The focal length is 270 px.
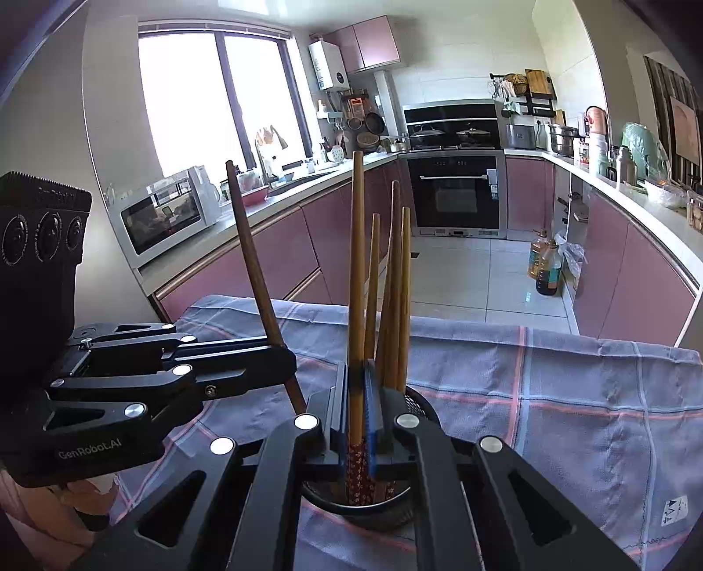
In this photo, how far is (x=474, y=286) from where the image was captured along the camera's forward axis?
5.320ft

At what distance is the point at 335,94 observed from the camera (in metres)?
1.997

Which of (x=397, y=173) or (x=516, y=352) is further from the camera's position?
(x=397, y=173)

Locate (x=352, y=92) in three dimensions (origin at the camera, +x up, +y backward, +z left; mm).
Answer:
(2157, -2135, 8)

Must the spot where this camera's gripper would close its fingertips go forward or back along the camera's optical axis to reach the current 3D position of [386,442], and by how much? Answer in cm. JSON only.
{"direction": "back", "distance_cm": 5.5}

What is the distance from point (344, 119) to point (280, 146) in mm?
1281

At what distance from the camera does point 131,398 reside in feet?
0.207

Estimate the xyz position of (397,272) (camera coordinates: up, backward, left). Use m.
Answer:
(0.017, -0.147, -0.025)

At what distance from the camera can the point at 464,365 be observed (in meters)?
0.266

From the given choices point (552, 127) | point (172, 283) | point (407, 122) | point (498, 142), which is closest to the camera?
point (172, 283)

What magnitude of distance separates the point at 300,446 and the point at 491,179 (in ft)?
7.573

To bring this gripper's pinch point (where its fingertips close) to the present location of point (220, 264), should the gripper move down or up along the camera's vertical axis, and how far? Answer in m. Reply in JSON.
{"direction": "up", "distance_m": 0.163}

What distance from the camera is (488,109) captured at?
1.736m

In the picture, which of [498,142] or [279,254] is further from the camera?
[498,142]

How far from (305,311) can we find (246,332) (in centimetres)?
10.6

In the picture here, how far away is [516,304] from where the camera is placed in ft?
4.548

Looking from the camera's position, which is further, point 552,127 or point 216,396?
point 552,127

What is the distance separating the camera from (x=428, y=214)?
7.411 ft

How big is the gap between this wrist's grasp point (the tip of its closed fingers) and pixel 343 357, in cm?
19.5

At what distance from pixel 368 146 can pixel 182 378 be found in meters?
2.805

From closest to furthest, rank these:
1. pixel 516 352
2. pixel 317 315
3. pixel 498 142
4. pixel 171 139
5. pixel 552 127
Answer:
pixel 516 352, pixel 317 315, pixel 171 139, pixel 552 127, pixel 498 142

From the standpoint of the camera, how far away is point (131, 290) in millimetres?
464

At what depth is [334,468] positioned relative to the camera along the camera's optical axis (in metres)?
0.066

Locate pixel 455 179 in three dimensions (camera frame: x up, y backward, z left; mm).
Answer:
(1030, -1954, -854)

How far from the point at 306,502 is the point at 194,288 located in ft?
2.325

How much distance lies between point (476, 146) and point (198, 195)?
80.91 inches

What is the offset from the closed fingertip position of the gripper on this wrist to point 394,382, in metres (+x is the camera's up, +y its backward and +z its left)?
(-0.007, -0.014, -0.022)
